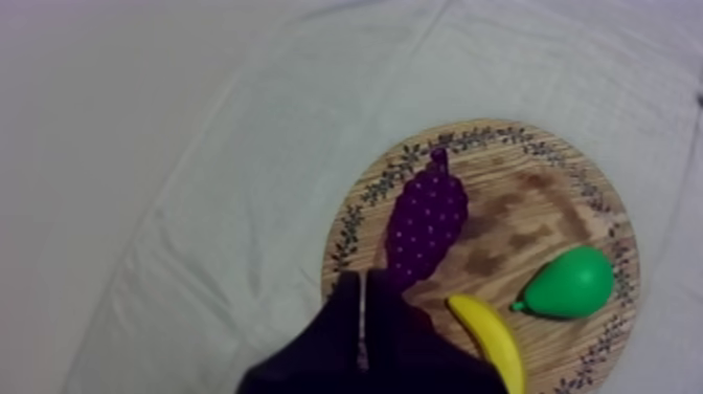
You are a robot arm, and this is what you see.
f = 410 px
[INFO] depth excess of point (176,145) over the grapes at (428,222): 6 inches
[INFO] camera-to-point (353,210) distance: 17 inches
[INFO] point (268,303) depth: 17 inches
